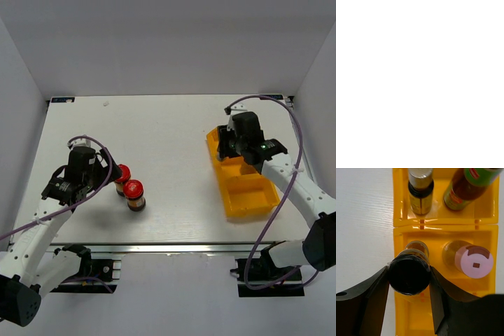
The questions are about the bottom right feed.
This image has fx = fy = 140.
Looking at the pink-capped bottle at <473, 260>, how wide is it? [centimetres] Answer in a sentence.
Width-wise, the pink-capped bottle at <473, 260> comes in at 4.4 cm.

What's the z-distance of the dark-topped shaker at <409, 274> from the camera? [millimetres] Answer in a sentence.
The depth of the dark-topped shaker at <409, 274> is 129 mm.

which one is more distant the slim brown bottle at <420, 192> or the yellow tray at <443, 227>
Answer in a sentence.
Of the two, the slim brown bottle at <420, 192> and the yellow tray at <443, 227>, the farther is the yellow tray.

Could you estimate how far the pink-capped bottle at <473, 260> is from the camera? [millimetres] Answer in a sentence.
The pink-capped bottle at <473, 260> sits 191 mm from the camera.

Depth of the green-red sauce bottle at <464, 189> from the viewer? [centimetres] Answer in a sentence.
The estimated depth of the green-red sauce bottle at <464, 189> from the camera is 18.1 cm.

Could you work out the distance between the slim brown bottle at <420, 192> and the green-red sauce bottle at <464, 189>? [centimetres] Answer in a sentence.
The vector from the slim brown bottle at <420, 192> to the green-red sauce bottle at <464, 189> has a length of 5.9 cm.

